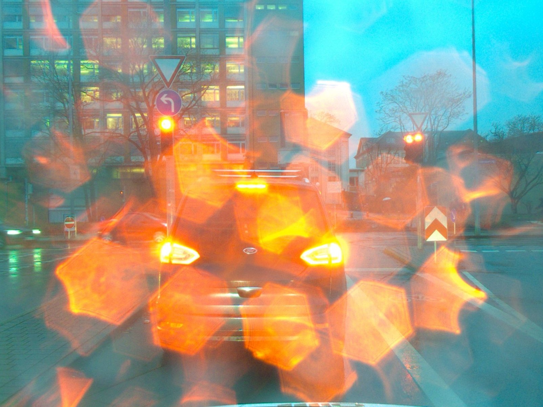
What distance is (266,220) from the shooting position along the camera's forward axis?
4696 mm

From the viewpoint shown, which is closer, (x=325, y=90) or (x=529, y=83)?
(x=529, y=83)

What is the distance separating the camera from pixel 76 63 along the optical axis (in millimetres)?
12020

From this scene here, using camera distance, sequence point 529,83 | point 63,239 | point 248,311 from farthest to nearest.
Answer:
point 63,239, point 529,83, point 248,311

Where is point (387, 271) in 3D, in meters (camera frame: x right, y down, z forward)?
(2.66, 1.48, 12.44)

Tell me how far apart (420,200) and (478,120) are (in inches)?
158

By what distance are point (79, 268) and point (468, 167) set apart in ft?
73.2

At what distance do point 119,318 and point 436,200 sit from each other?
8.06m

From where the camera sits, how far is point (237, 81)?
41.9 feet

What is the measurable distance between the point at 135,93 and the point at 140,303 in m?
6.27

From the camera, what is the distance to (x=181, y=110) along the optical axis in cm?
1261

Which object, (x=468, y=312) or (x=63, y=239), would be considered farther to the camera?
(x=63, y=239)

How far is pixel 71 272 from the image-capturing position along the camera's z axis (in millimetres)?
28641

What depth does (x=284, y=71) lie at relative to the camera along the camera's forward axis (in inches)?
501

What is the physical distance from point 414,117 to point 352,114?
1772mm

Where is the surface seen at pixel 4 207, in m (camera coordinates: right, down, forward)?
(-31.52, 0.49, 66.00)

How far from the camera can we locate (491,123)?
11939 mm

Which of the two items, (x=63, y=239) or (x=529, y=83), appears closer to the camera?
(x=529, y=83)

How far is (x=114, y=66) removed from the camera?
12250mm

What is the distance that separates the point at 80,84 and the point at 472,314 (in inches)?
387

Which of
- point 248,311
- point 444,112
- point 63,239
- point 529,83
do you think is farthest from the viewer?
point 63,239

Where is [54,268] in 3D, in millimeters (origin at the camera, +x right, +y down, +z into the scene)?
(-10971, 3157, 28211)

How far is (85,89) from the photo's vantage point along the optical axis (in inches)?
478
